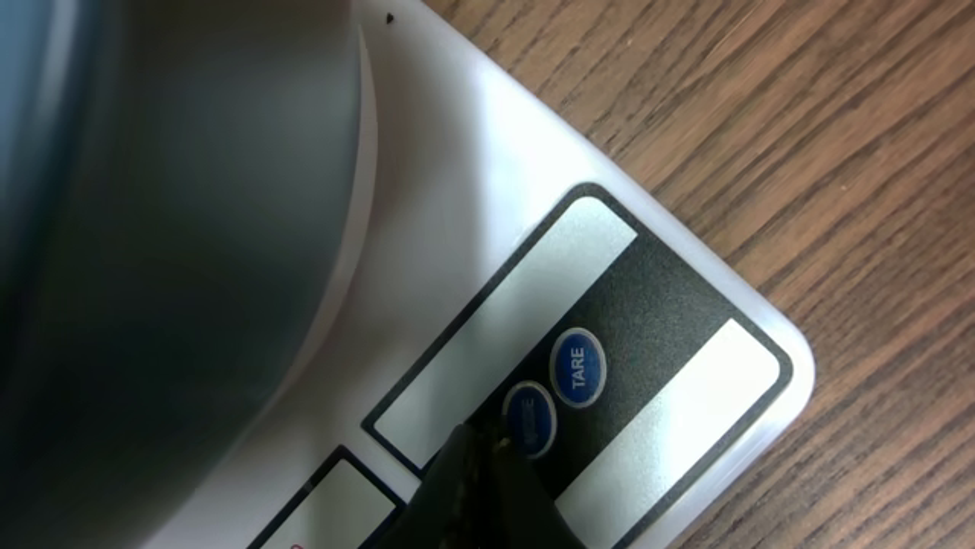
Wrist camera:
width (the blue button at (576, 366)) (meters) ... 0.01
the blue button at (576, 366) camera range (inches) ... 4
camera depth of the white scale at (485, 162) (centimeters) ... 10
